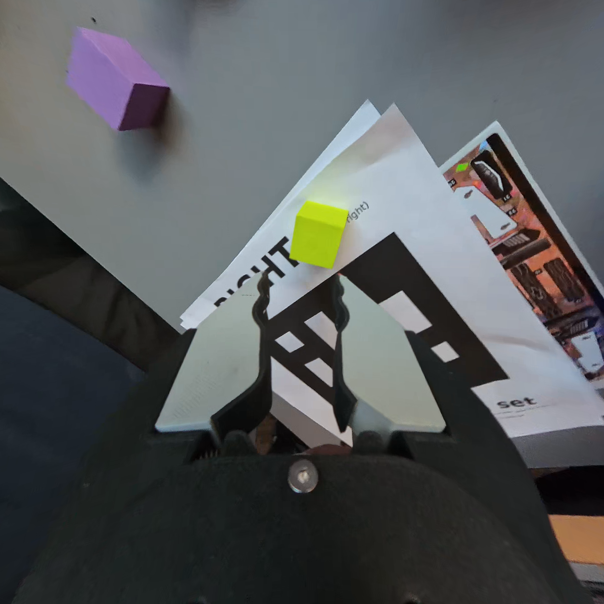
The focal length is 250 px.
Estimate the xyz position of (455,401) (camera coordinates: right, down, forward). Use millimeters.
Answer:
(42, 27, 69)

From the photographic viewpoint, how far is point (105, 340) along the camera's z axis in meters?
0.250

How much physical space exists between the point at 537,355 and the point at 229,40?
0.840 ft

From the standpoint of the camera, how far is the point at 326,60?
0.111 metres

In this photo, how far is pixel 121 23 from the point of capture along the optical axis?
0.118 metres

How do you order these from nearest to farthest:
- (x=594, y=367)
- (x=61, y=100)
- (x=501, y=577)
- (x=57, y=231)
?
(x=501, y=577)
(x=61, y=100)
(x=594, y=367)
(x=57, y=231)

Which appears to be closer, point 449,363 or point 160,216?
point 160,216

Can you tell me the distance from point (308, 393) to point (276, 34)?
25.8 centimetres

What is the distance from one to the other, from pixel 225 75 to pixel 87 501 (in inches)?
6.45

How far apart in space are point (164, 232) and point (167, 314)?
84 mm

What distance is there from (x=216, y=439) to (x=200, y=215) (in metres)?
0.146

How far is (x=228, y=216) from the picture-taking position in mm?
164

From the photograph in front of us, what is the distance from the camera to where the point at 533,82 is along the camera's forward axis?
0.102 m

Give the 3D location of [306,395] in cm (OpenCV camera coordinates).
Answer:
(0.4, 9.7, 26.2)

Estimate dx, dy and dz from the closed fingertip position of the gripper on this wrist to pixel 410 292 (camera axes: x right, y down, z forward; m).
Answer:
(0.073, 0.008, 0.016)

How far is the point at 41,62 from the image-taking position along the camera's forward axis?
0.134 metres

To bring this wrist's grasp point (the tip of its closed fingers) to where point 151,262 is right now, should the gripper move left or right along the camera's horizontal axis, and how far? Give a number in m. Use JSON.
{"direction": "left", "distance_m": 0.118}

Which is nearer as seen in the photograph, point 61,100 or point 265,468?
point 265,468

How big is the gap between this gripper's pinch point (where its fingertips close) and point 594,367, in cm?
20.9

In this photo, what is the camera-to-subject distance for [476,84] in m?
0.106

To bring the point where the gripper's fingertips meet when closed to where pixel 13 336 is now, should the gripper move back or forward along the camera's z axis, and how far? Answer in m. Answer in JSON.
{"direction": "forward", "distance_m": 0.044}

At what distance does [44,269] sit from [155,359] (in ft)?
0.410

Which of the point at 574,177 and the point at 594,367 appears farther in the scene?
the point at 594,367

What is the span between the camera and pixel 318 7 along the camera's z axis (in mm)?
102

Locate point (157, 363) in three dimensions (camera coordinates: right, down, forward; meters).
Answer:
(-0.045, 0.019, 0.079)

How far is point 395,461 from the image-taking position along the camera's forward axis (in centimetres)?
5.2

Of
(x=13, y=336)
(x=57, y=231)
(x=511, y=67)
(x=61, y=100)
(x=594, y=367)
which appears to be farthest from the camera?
(x=57, y=231)
